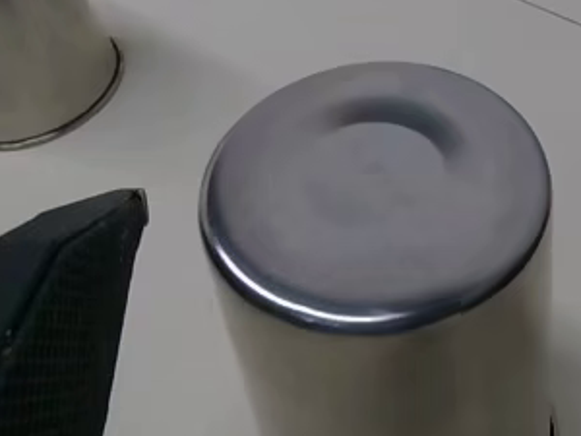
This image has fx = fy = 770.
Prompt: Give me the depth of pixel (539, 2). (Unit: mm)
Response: Depth: 252 mm.

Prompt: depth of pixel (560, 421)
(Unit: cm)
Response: Somewhere near 15.1 cm.

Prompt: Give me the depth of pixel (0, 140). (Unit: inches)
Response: The camera is 9.6 in from pixel (0, 140).

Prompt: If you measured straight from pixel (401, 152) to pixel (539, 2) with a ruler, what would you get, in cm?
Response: Roughly 17.4 cm in a straight line.

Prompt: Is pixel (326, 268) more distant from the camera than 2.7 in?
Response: Yep.

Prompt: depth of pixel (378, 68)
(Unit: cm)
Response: Its depth is about 11.7 cm.

